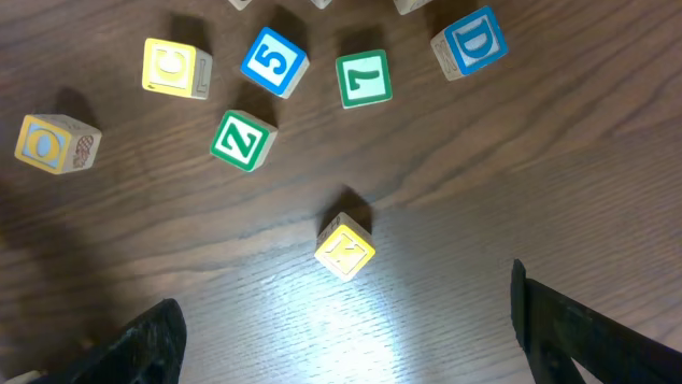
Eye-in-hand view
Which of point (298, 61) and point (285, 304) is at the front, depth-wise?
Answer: Point (298, 61)
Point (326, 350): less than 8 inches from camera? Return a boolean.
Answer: False
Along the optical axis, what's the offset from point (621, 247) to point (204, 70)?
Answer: -1.7 inches
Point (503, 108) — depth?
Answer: 9.7 inches
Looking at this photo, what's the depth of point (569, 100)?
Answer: 9.7 inches
